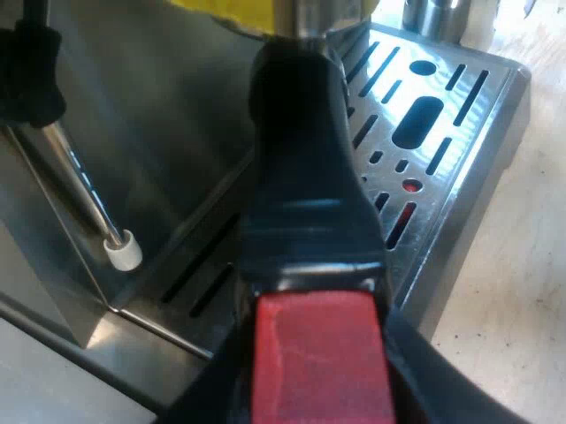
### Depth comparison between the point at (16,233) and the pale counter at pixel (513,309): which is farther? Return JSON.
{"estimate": "pale counter at pixel (513,309)"}

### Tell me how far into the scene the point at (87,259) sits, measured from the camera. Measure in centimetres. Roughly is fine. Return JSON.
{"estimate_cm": 23}

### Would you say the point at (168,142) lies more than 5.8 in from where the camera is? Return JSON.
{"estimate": true}

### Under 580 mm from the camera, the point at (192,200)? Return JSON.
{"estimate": true}

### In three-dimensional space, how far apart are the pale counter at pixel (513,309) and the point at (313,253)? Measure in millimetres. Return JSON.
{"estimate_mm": 256}

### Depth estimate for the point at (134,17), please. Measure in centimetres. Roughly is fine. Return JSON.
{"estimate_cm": 20}

